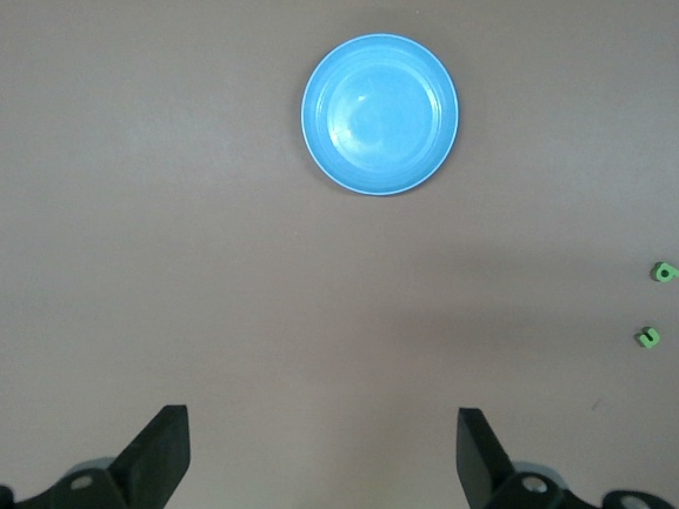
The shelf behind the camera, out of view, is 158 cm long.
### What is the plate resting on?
A plain greyish-beige surface

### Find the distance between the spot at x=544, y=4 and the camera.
around 57.9cm

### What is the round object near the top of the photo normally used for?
It is normally used for serving or holding food.

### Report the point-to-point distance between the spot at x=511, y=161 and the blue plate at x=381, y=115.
around 18.4cm

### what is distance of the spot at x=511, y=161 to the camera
around 60.7cm

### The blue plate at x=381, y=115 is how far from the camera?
around 60.0cm

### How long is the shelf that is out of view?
158 cm

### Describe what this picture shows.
A blue plate and two small green letter-shaped pieces lie on a plain greyish-beige surface, with two black gripper fingers reaching in at the bottom.

